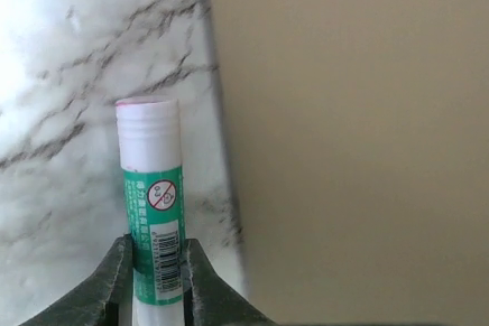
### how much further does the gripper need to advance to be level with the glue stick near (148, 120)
About 0.7 inches

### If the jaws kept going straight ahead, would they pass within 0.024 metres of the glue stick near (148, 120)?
No

